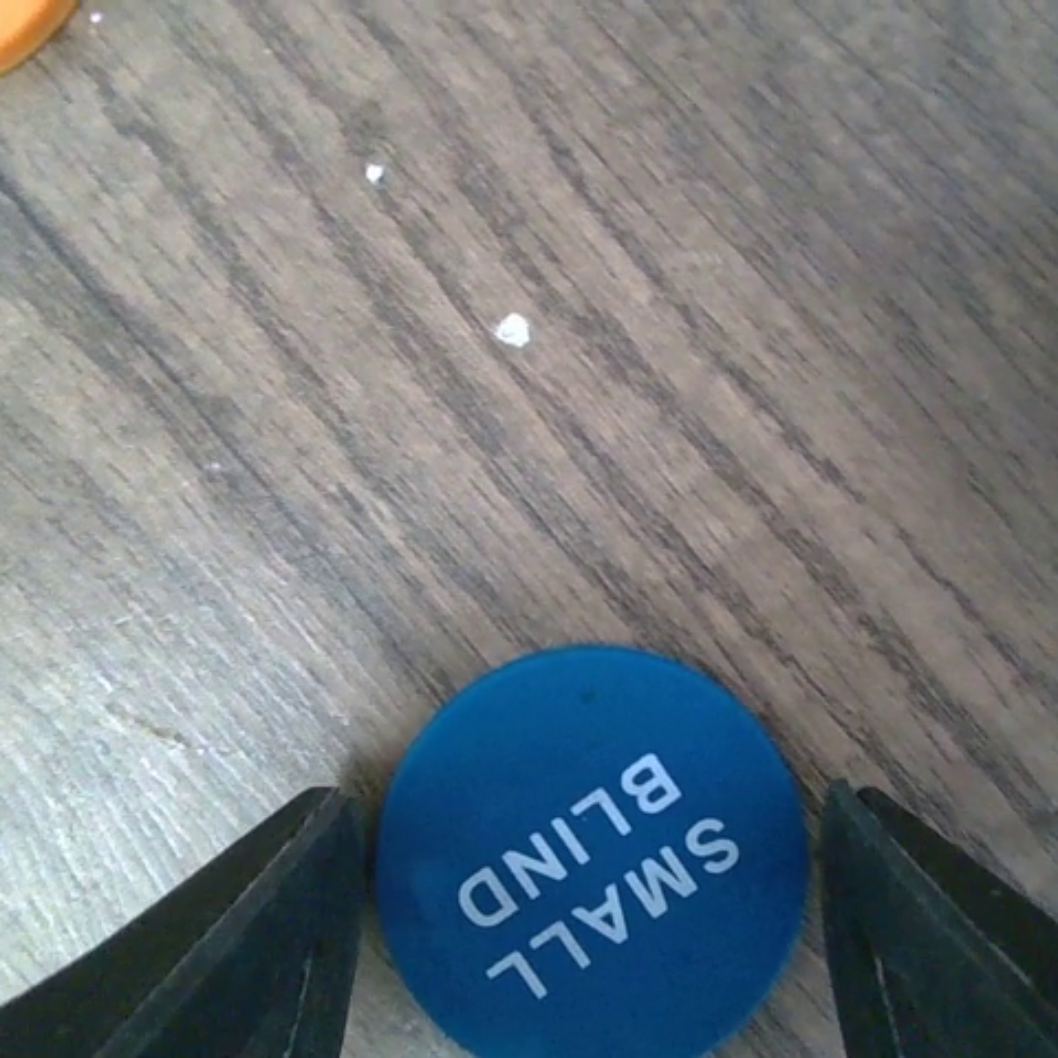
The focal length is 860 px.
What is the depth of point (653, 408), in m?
0.100
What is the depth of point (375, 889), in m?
0.095
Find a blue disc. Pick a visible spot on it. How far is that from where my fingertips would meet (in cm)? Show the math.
Where the fingertips would meet: at (591, 839), depth ≈ 9.5 cm
Blue disc: at (594, 838), depth ≈ 9.3 cm
Forward = object depth - fingertip depth = 9.3 - 9.5 = -0.2 cm
Right of the fingertips ≈ 0.0 cm
Down from the fingertips ≈ -0.1 cm
Straight-line distance = sqrt(forward^2 + right^2 + down^2) = sqrt((-0.2)^2 + 0.0^2 + (-0.1)^2) = 0.2 cm
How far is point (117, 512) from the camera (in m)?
0.098
